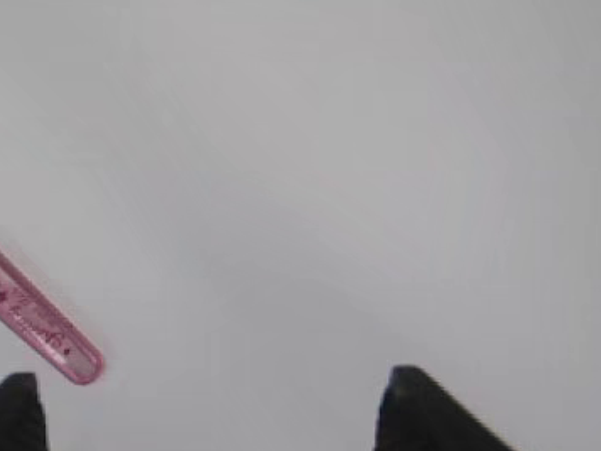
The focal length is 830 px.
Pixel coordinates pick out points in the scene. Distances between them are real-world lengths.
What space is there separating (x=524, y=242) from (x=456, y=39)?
0.081 metres

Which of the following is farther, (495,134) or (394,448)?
(495,134)

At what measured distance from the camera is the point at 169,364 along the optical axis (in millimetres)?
304

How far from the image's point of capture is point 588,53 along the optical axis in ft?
1.077

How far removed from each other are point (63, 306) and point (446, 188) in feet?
0.494

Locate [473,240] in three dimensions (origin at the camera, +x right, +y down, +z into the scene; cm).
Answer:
(6.4, 0.6, 31.8)

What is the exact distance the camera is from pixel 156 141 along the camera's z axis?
31.2 cm

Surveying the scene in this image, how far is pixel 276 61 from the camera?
1.046 feet

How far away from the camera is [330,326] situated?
0.311m

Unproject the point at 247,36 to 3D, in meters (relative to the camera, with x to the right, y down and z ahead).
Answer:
(-0.021, -0.073, 0.319)

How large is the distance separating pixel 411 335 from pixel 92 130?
0.467 ft

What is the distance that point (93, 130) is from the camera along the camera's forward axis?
31.0cm

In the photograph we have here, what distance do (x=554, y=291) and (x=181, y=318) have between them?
5.44 inches

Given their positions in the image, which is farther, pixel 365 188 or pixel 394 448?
pixel 365 188

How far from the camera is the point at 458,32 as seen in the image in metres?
0.325

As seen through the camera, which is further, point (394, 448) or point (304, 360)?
point (304, 360)

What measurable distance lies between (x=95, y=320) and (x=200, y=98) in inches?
3.66

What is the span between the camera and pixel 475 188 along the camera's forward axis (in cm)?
32.0

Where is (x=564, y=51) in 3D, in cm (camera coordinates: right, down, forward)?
(9.9, -6.6, 32.8)

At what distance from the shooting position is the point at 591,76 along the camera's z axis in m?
0.328
